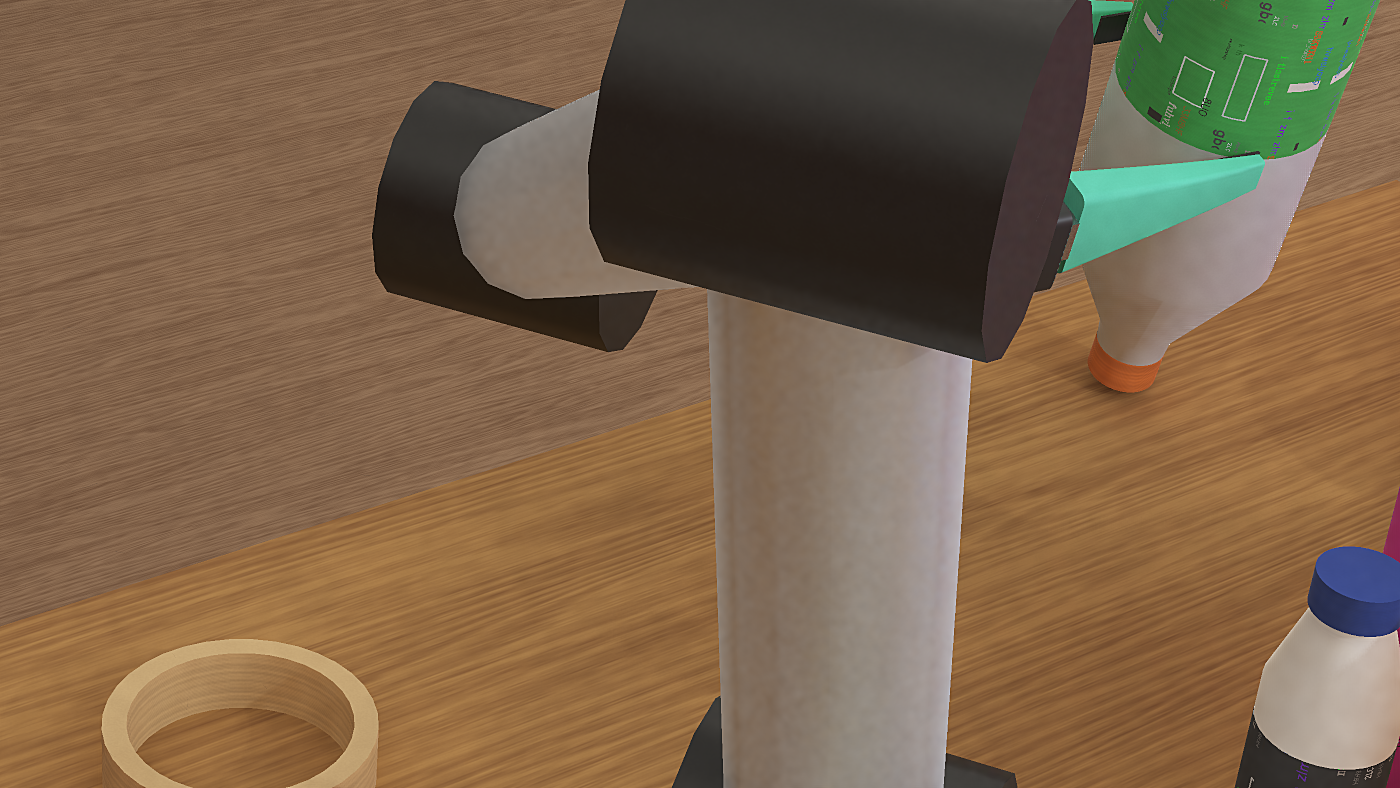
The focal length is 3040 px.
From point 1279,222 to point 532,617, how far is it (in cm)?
33.8

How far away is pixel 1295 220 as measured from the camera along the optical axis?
4.779 feet

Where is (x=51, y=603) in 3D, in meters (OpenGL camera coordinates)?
(-0.469, -0.152, -2.198)

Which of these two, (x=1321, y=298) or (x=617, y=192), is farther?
(x=1321, y=298)

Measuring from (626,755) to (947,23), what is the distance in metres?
0.51

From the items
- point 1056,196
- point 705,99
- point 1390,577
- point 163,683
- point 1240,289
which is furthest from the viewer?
point 1240,289

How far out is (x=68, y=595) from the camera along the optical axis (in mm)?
2208

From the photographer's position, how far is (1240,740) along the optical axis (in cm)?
110.4

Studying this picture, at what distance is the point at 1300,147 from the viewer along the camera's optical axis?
3.852 feet

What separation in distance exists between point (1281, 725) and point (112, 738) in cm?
38.2

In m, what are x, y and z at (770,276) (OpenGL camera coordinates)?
(0.014, 0.024, -0.622)

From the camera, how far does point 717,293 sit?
26.09 inches

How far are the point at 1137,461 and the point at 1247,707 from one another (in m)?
0.17

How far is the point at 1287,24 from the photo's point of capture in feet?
3.68

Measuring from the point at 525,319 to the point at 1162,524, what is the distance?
305mm

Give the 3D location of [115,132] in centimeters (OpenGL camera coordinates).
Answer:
(-54.3, 24.3, -282.0)

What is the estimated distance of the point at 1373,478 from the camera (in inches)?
49.82

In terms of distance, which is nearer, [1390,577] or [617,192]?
[617,192]

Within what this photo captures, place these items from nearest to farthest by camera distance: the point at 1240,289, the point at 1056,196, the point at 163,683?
the point at 1056,196 < the point at 163,683 < the point at 1240,289

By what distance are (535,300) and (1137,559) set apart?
0.955ft

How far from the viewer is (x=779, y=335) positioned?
25.55 inches

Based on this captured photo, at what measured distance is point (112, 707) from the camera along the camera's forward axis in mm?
1022
